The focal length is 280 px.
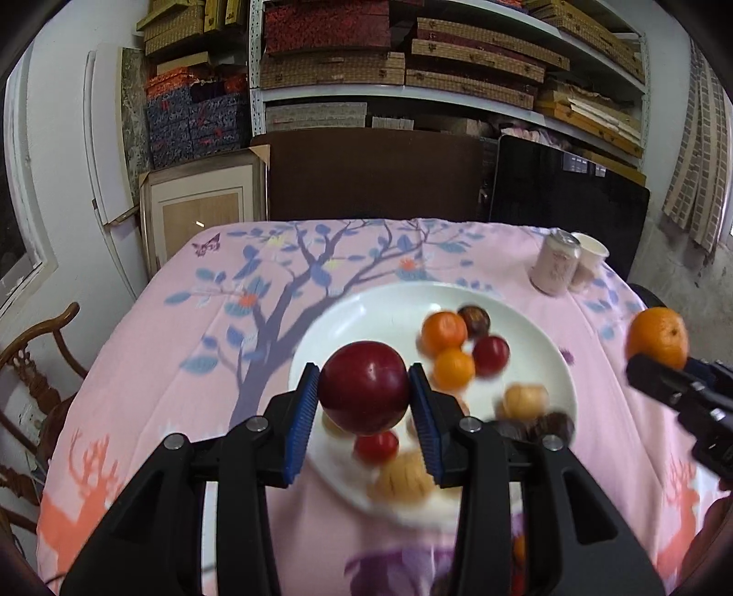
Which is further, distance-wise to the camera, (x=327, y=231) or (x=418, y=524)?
(x=327, y=231)

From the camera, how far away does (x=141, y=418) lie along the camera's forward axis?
18.8 centimetres

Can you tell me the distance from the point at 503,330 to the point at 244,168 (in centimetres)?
102.5

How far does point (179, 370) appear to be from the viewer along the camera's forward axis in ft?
0.795

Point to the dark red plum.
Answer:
(364, 388)

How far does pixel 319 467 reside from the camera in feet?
0.510

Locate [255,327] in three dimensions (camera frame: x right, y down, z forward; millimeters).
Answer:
(-120, 27, 301)

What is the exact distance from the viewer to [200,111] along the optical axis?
2.816 feet

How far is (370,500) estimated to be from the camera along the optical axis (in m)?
0.142

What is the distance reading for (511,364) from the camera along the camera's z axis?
0.843 ft

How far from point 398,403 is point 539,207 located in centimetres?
114.5

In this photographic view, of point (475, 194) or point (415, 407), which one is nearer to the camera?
point (415, 407)

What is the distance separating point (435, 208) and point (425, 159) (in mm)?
201

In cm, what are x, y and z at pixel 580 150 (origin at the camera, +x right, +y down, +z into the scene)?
(102.4, -71.7, 87.7)

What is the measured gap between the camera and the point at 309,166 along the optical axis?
0.947 m

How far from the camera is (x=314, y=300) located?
0.338 m

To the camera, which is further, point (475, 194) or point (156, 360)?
point (475, 194)

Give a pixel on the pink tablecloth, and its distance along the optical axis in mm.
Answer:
[174,349], 262 mm

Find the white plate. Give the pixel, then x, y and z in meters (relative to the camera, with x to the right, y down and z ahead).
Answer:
(376, 312), at (0.014, 0.010, 0.299)

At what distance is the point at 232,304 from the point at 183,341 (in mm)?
80
